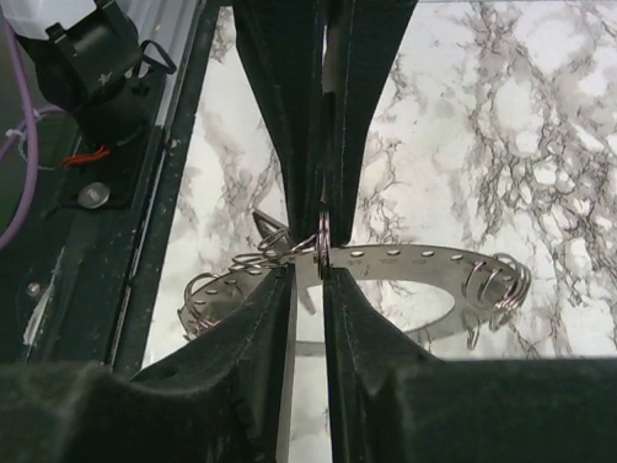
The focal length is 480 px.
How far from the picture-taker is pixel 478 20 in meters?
0.592

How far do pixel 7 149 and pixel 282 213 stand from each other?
0.306 meters

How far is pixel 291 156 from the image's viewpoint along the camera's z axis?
0.131 m

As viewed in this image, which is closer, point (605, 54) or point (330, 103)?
point (330, 103)

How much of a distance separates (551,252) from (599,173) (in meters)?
0.111

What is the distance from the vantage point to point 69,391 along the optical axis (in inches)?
1.29

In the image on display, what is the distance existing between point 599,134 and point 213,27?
1.556 feet

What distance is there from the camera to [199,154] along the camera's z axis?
501 millimetres

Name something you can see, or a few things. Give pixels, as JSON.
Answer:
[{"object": "split ring", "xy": [321, 240]}]

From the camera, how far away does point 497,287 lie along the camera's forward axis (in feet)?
0.550

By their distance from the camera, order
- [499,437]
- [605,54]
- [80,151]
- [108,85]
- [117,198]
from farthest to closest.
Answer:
[605,54], [80,151], [117,198], [108,85], [499,437]

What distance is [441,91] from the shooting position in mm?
527

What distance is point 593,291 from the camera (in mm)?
393

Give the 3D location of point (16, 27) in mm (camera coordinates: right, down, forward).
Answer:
(-229, -160, 378)

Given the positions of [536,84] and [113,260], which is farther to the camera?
[536,84]

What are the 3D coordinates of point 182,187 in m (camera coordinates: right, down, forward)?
(-0.124, -0.044, 0.479)

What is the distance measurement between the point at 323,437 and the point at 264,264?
24.0cm

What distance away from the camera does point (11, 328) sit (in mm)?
410
